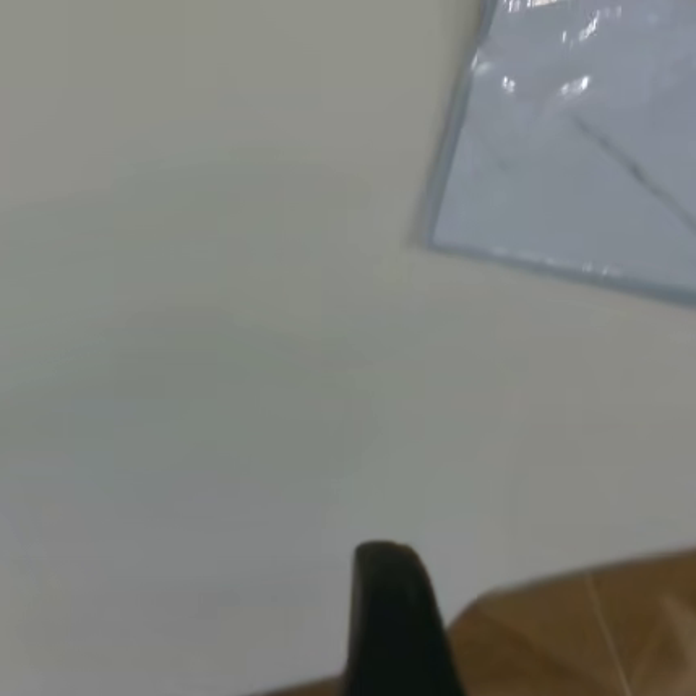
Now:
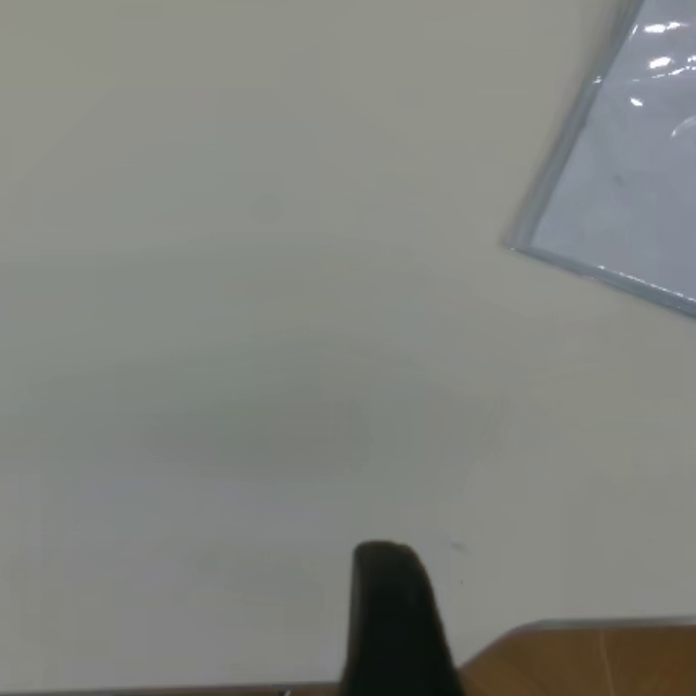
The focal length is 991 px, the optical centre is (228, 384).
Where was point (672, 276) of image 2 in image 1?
[565, 247]
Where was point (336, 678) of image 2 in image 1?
on the gripper
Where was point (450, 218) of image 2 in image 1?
[358, 228]
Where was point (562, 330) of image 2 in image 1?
[476, 316]
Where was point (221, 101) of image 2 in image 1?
[126, 151]
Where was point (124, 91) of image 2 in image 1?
[32, 158]
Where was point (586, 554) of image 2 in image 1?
[530, 520]
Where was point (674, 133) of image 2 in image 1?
[546, 109]
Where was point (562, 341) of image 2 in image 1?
[477, 327]
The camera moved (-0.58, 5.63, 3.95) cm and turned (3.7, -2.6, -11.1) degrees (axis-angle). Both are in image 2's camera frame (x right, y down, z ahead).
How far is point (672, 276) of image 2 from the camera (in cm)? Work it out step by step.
Match in image 1: (565, 247)
Lens distortion: small
With the camera's turn undone = (565, 247) rotated by (-3.7, 2.6, 11.1) degrees = (628, 382)
Disparity in y = 382 − 276 = 106 px
Pixels from centre = 382 − 384 = -2 px
Depth = (focal length × move down − pixels from centre × move ahead) ÷ disparity = (991 × 5.63 − (-2) × 3.95) ÷ 106 = (5579.33 − (-7.9)) ÷ 106 = 5587.23 ÷ 106 = 52.7 cm
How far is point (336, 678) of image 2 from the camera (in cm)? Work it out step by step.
Match in image 1: it moves with the camera, so can't triangulate
Depth ≈ 9.4 cm
